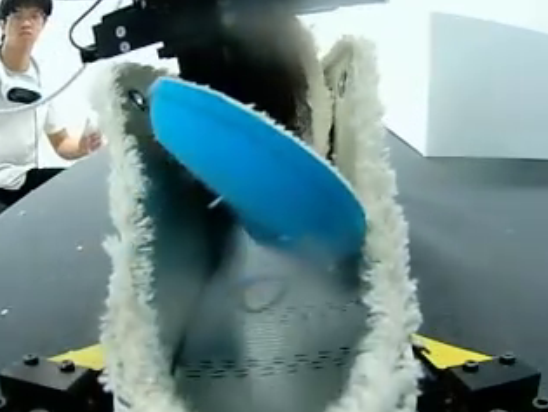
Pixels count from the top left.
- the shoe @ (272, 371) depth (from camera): 4 inches
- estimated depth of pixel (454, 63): 12 inches
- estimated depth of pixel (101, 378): 3 inches
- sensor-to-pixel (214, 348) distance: 4 inches
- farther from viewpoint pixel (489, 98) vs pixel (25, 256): pixel (489, 98)
